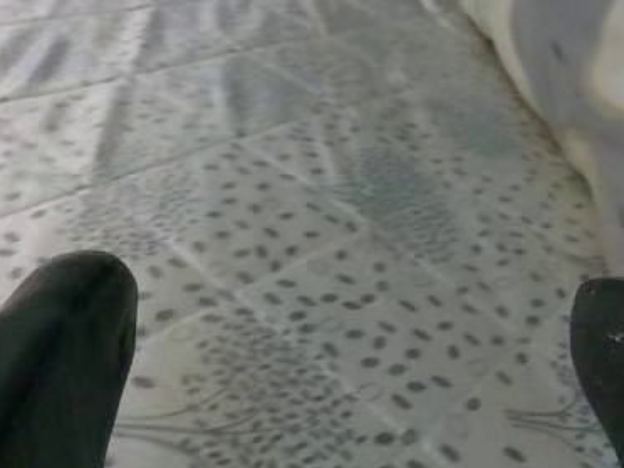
the point at (42,54) depth estimate ... 45.8 centimetres
the point at (10,343) depth from viewpoint ... 7.2 centimetres
the point at (478,286) range from camera ... 34.6 centimetres
the point at (581,373) depth estimate ... 10.0 centimetres
viewer distance to the point at (430,66) ... 57.8 centimetres
